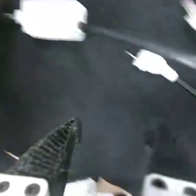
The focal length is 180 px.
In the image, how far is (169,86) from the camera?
196 millimetres

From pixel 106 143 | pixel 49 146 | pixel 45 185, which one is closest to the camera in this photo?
pixel 45 185

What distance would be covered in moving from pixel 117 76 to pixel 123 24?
0.168 feet

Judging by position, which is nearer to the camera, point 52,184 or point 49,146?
point 52,184

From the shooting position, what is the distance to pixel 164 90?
19.8 centimetres

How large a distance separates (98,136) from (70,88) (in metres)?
0.068

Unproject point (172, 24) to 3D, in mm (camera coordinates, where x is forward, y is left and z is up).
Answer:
(173, -69, 68)

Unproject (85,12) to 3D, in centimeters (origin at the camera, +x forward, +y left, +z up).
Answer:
(17.1, 1.2, 7.9)

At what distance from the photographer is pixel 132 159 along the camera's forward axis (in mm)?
233

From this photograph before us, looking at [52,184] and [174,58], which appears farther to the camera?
[174,58]

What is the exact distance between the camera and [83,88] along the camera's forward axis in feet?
0.654

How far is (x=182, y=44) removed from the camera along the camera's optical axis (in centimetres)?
18.0

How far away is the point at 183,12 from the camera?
0.554 ft

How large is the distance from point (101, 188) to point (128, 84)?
0.149m

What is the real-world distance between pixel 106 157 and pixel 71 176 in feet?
0.180

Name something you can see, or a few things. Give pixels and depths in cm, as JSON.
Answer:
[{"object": "pronged plug", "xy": [155, 65], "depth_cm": 18.5}]

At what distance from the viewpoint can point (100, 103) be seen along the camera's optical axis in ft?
0.674

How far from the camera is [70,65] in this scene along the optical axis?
0.622 ft
